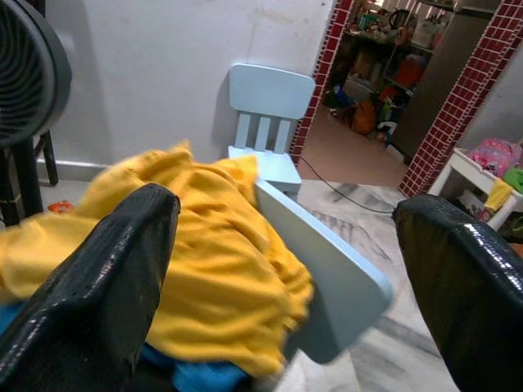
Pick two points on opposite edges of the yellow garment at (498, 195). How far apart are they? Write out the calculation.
Physical size ≈ 13.1 cm
Edge pixels: (492, 209), (505, 183)
Size in the image = √((505 − 492)² + (209 − 183)²) = 29 px
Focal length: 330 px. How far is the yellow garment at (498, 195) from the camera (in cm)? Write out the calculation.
Distance = focal length × physical size ÷ size in the image = 330 × 13.1 ÷ 29 = 149.1 cm
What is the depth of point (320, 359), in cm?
49.9
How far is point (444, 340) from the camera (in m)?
0.079
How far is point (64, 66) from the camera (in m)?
0.598
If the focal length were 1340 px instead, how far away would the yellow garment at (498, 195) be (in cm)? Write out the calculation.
Distance = focal length × physical size ÷ size in the image = 1340 × 13.1 ÷ 29 = 605.3 cm
